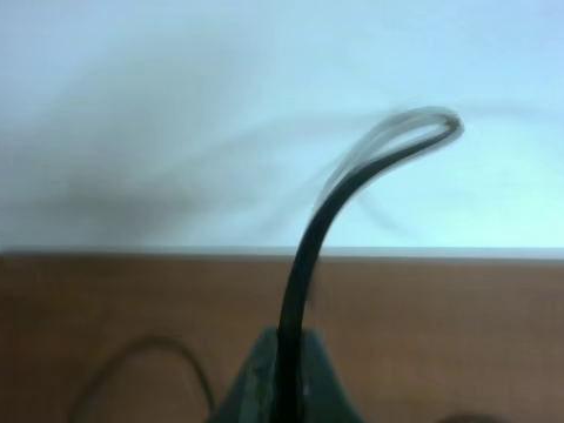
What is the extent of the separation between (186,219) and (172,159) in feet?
0.361

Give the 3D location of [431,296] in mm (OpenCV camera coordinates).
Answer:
(161, 92, 404)

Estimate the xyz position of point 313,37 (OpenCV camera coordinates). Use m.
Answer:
(0.018, -0.100, 0.217)

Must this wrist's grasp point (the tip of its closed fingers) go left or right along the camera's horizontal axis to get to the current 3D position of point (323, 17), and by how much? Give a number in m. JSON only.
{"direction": "right", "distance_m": 0.020}

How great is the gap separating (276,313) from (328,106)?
10.49 inches

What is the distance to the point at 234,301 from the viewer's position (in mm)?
466

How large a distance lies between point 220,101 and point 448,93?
0.153m

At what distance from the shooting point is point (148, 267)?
52.5 cm

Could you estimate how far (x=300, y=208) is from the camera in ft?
1.261

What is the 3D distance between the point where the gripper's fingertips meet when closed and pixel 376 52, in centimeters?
18.6

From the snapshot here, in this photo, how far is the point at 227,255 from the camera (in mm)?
500

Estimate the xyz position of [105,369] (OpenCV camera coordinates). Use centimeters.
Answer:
(-21.5, 19.3, 46.9)

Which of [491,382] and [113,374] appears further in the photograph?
[113,374]

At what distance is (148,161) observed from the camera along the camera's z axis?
346 millimetres

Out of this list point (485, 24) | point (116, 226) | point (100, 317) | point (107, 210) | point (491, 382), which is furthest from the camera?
point (100, 317)

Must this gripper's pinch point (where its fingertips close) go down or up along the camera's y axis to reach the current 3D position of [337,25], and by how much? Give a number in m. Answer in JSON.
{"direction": "up", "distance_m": 0.137}

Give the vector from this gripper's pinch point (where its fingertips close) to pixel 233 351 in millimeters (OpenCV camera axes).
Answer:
(-58, 126, 341)

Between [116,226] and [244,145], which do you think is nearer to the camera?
[244,145]

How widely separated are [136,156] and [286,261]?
21.8cm

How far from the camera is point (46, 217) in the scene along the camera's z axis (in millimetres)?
481

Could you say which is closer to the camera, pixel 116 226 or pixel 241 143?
pixel 241 143

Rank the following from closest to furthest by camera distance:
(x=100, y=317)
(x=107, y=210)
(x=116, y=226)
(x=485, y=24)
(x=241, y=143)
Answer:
(x=485, y=24) → (x=241, y=143) → (x=107, y=210) → (x=116, y=226) → (x=100, y=317)

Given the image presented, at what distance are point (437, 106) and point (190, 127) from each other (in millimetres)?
181

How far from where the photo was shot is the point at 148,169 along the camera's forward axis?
35.7 cm

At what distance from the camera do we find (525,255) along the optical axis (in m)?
0.396

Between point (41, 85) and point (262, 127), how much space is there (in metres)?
0.162

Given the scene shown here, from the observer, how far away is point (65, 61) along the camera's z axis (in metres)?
0.260
